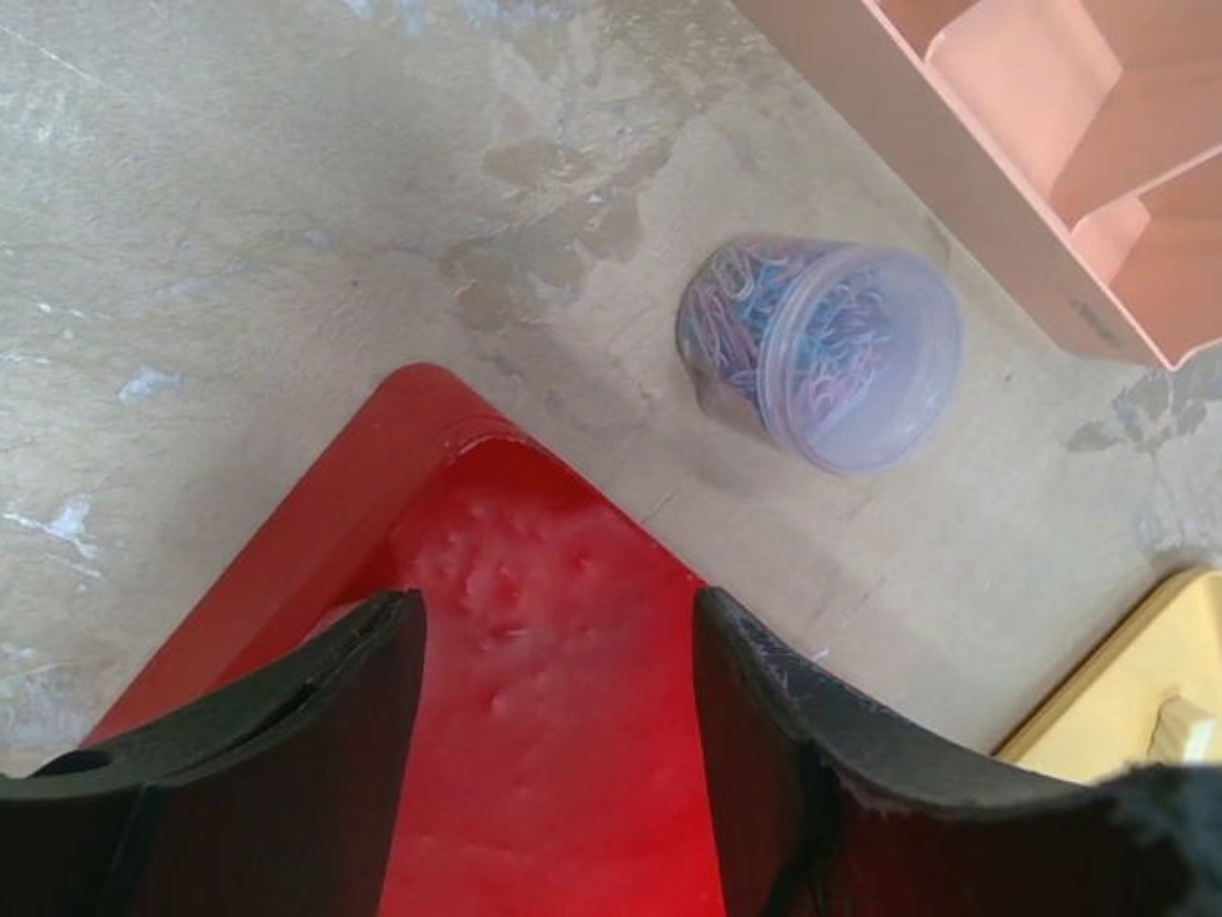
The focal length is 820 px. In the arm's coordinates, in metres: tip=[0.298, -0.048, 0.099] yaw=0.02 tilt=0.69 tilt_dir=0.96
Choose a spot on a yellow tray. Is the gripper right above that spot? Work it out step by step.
Yellow tray: at (1106, 726)
Where the gripper would land: (518, 566)
Offset right in the image: about 0.339 m
Offset up in the image: about -0.180 m
Image right, in the arm's axes = (cos(yaw), sin(yaw)) = (cos(0.02), sin(0.02)) = (1.000, 0.020)
Image up, in the arm's axes = (-sin(yaw), cos(yaw)) = (-0.020, 1.000)
Move = offset right * image right + offset up * image up = 0.339 * (1.000, 0.020) + (-0.180) * (-0.020, 1.000) = (0.343, -0.173) m
New position = tip + move = (0.298, -0.048) + (0.343, -0.173) = (0.641, -0.221) m
Distance to move = sqrt(0.343^2 + (-0.173)^2) = 0.384 m
Lined up (within 0.02 m)? 0.384 >= 0.02, so no
